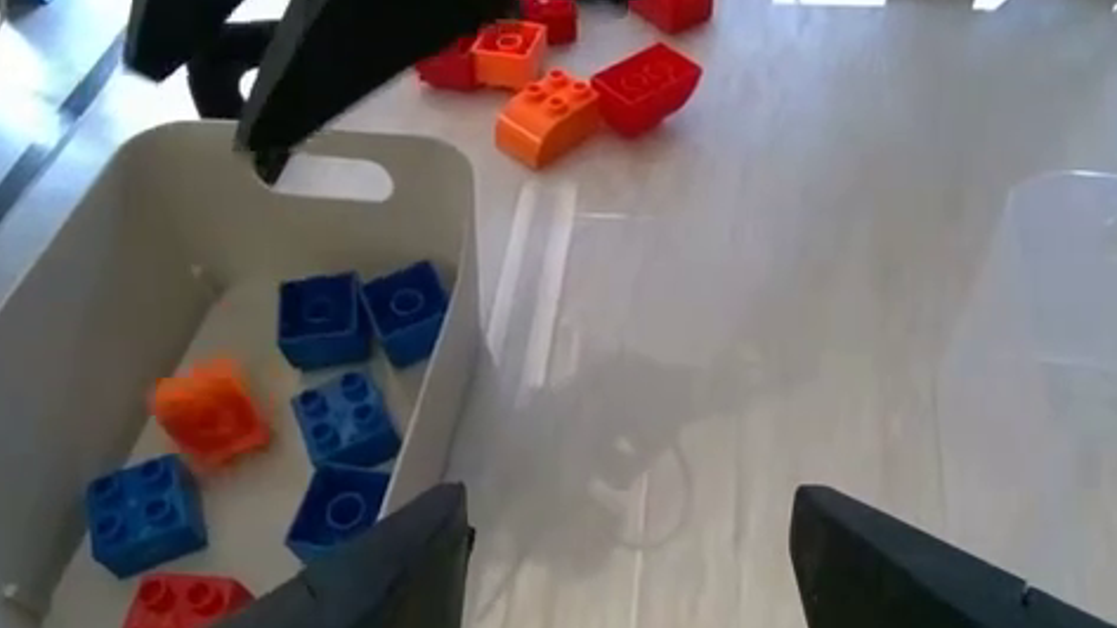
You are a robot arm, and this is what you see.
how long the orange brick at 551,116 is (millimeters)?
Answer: close to 52 millimeters
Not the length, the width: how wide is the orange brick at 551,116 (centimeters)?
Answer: It measures about 3.7 centimeters.
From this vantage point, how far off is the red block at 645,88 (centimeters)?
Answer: It's 38.2 centimeters away.
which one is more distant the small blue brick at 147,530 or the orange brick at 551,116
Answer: The orange brick is more distant.
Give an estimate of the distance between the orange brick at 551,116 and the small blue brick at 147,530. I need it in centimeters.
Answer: They're about 25.6 centimeters apart.
